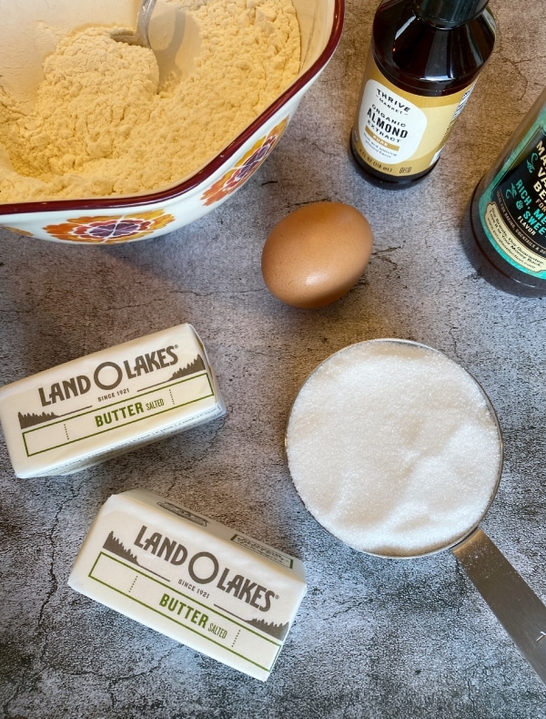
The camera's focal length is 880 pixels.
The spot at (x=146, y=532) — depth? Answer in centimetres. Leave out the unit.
34.0
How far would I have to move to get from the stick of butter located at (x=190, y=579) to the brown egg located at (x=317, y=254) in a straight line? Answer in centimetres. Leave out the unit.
13.6
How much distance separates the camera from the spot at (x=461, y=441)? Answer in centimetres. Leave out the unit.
36.0
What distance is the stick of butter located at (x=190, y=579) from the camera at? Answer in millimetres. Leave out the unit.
338
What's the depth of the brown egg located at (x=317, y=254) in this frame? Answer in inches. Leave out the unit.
13.9
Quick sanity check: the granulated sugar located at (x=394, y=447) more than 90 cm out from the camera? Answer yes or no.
no
